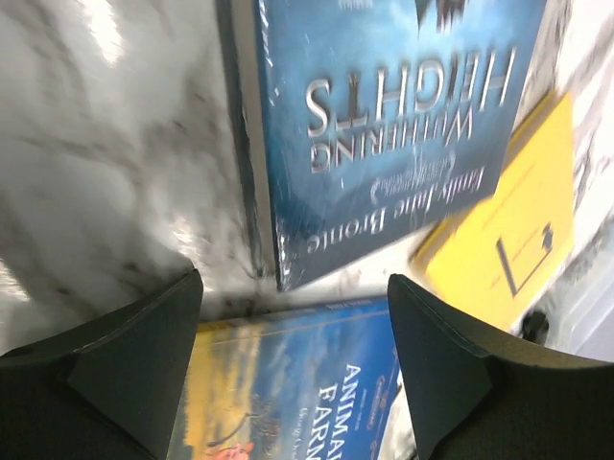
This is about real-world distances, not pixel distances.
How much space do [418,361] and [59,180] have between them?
117 millimetres

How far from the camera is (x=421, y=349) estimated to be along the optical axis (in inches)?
4.12

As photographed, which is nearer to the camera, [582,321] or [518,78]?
[518,78]

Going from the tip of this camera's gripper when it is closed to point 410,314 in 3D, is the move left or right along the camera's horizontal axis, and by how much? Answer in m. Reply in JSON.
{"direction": "right", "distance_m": 0.038}

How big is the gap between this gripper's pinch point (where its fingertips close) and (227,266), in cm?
3.0

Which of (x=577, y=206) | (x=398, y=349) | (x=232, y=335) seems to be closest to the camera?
(x=398, y=349)

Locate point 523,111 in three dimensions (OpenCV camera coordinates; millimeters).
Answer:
(138, -80, 240)

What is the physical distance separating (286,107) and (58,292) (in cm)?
9.6

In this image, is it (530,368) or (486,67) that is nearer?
(530,368)

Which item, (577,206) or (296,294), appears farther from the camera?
(577,206)

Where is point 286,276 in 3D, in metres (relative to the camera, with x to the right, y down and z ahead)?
(-0.010, 0.017, 0.151)

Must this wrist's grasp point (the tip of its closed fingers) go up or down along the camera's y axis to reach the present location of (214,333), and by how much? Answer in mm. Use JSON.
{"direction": "down", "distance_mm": 21}

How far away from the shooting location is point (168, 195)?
0.428ft

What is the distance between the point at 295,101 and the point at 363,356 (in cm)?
16.0

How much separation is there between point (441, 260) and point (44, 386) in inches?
8.54

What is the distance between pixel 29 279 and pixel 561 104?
1.026ft

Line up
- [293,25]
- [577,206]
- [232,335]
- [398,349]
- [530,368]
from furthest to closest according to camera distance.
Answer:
[577,206]
[232,335]
[398,349]
[293,25]
[530,368]

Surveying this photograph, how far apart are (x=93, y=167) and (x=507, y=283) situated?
31.9cm

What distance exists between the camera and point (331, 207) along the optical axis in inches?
5.82

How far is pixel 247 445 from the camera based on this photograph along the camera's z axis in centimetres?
18.0

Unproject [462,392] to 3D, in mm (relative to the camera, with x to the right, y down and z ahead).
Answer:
(31, 32, 77)

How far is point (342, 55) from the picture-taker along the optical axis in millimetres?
120

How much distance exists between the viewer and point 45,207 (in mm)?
110

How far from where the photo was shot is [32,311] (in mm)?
121

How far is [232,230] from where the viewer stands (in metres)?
0.152

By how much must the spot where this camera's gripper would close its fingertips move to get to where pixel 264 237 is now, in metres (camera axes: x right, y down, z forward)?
(-0.013, -0.018, 0.009)

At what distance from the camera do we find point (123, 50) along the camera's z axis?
0.342 feet
